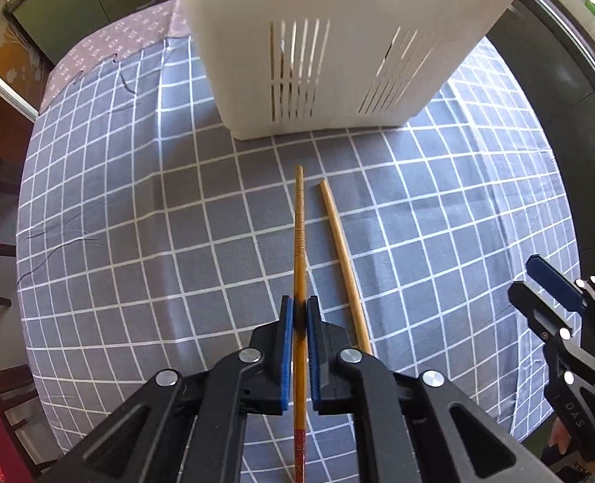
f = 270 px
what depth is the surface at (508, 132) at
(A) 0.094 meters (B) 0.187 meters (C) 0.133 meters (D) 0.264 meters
(B)
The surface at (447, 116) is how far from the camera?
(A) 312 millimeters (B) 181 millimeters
(B)
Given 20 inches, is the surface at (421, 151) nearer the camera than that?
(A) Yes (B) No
(A)
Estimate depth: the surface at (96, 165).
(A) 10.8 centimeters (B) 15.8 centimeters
(B)
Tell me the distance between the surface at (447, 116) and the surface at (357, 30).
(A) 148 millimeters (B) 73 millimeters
(A)
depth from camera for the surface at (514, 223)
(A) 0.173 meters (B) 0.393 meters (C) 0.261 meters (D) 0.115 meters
(A)
